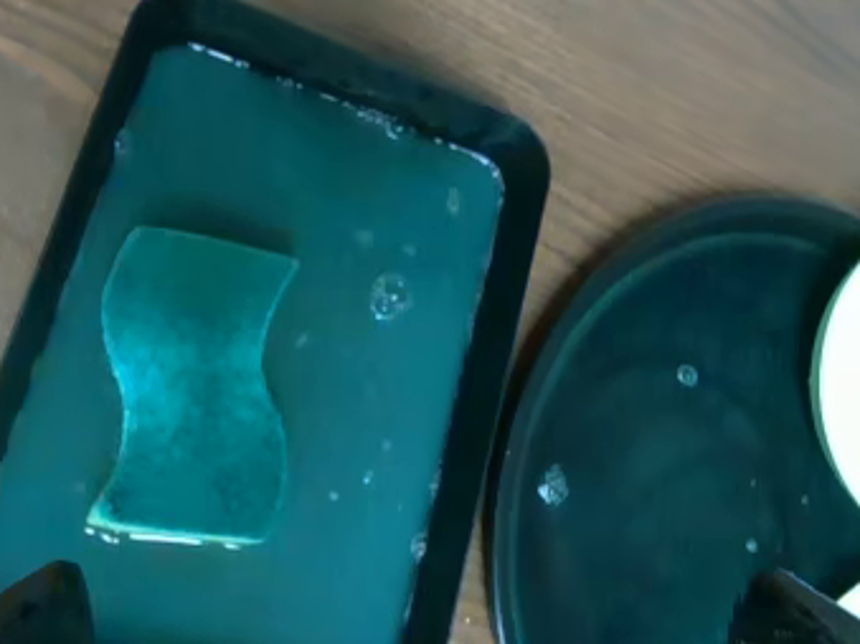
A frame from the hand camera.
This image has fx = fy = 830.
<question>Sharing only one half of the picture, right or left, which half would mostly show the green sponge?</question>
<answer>left</answer>
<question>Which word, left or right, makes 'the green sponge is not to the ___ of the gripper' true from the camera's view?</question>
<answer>right</answer>
